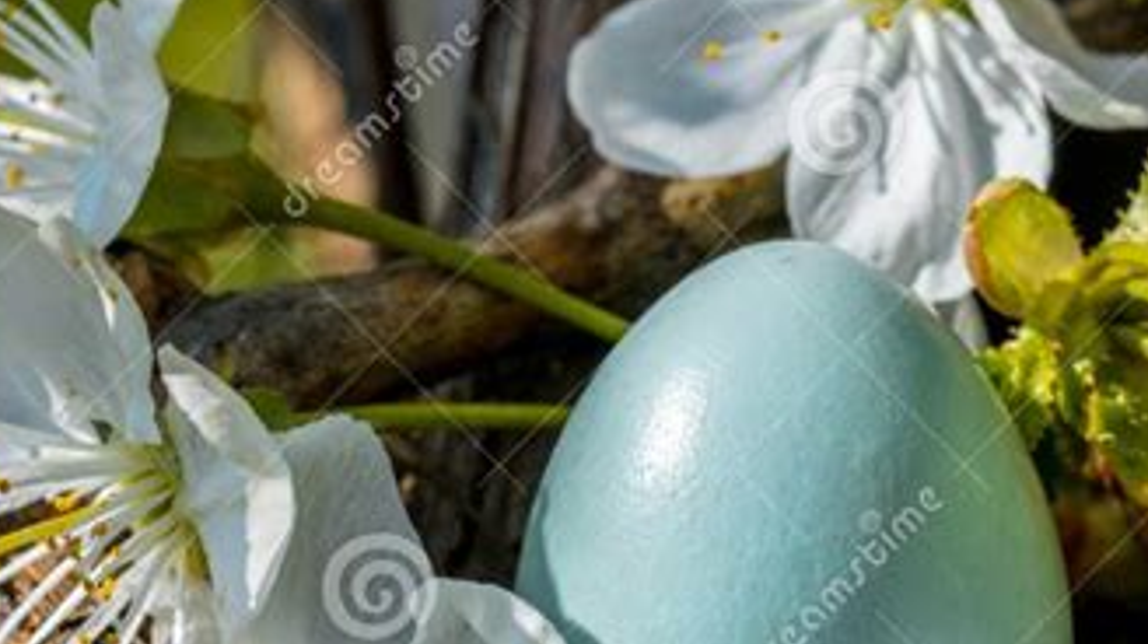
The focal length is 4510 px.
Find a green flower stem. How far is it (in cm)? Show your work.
Location: (463, 264)
Edge pixels: (309, 201), (624, 330)
Apparent size = √((624 - 309)² + (330 - 201)²) = 340 px
True size ≈ 1.5 cm
Distance = focal length · true size / apparent size = 4510 · 1.5 / 340 = 19.9 cm
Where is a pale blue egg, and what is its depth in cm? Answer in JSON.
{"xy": [785, 551], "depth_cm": 18.0}
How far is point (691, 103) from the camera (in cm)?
21.1
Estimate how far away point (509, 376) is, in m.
0.214
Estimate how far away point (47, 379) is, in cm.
18.9
